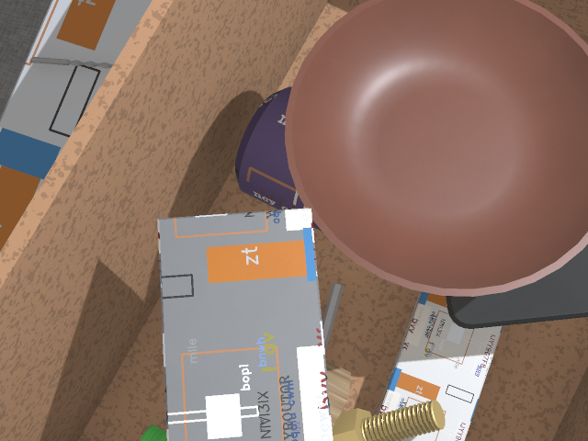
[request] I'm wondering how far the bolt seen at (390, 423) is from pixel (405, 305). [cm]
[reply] Approximately 9.3 cm
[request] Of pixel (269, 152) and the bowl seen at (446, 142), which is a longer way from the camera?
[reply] Pixel (269, 152)
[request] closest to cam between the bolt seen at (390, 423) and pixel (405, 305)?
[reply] The bolt seen at (390, 423)
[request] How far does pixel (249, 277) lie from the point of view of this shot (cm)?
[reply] Approximately 34.3 cm
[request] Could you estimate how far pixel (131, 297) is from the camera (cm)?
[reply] Approximately 47.9 cm
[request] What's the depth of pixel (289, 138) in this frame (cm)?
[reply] Approximately 36.1 cm
